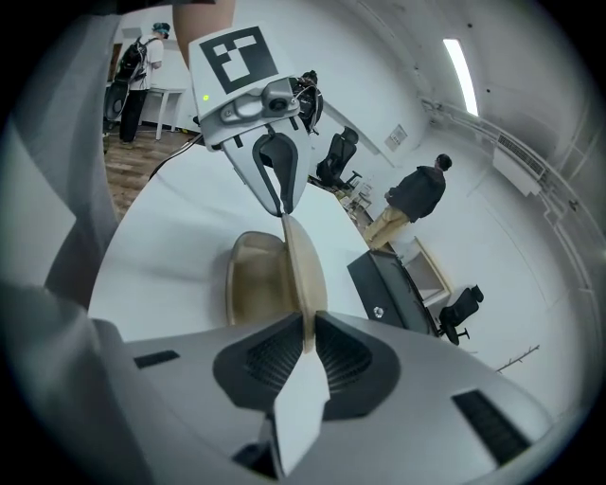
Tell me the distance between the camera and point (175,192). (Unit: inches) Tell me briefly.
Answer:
8 inches, roughly.
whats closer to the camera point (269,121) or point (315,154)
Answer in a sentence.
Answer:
The closer one is point (269,121).
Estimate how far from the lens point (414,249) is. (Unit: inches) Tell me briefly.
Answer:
Somewhere near 105 inches.
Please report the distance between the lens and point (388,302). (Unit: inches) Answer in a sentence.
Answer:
The depth is 9 inches.
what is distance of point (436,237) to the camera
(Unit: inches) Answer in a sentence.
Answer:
The camera is 91 inches from point (436,237).
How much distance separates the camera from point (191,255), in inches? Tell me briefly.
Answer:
Close to 6 inches.
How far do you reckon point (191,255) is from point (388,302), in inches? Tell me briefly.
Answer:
~13 inches
